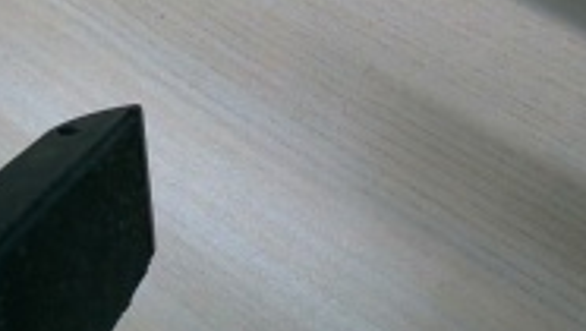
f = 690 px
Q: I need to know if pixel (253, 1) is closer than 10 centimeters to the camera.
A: no
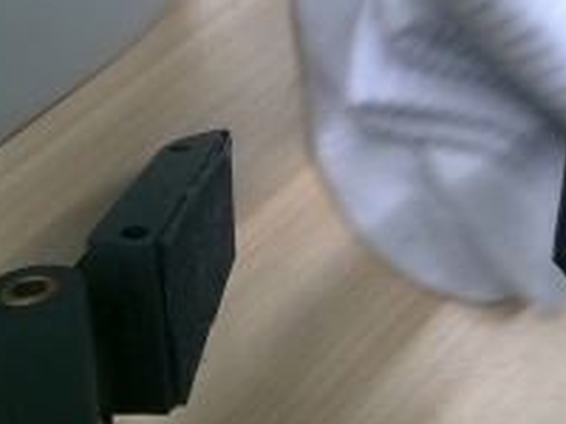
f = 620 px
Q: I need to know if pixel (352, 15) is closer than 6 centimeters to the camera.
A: no
